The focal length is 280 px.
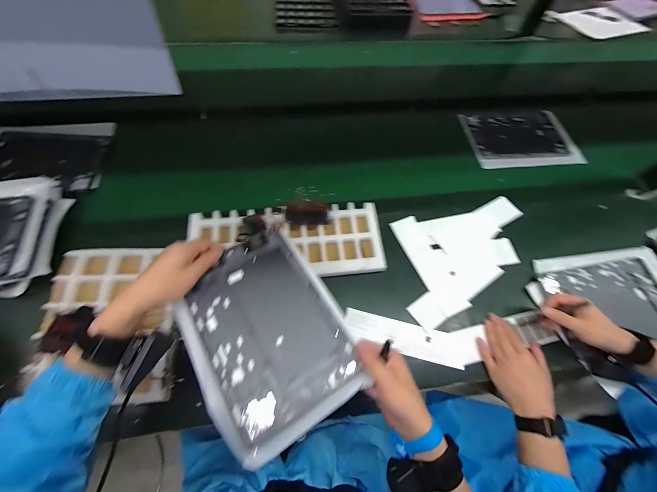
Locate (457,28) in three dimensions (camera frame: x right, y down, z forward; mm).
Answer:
(464, -785, 1015)

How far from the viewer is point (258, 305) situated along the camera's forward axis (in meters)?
0.41

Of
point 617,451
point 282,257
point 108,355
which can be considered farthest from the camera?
point 617,451

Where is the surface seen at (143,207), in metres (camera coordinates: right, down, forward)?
(-0.480, -0.100, 0.734)

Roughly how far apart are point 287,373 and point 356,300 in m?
0.21

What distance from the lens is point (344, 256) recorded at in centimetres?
55.6

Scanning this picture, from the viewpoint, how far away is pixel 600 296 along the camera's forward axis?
1.853ft

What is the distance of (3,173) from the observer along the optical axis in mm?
604

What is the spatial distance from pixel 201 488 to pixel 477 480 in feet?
1.72

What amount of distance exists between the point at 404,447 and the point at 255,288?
284 mm

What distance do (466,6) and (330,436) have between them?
155.4cm

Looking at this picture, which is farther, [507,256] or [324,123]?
[324,123]

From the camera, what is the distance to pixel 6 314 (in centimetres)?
47.7

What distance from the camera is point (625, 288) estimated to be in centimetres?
56.8

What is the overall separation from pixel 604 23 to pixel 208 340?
5.658ft

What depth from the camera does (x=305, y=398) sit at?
34.5 cm

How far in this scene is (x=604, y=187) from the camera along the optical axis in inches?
27.72

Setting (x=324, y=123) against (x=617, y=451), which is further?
(x=324, y=123)

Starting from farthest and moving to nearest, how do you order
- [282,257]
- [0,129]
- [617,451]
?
[0,129] > [617,451] > [282,257]

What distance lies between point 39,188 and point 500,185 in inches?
38.99

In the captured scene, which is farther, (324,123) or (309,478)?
(324,123)

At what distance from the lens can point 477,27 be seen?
1016 mm

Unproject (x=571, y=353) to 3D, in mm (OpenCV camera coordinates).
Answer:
(448, 198, 520)
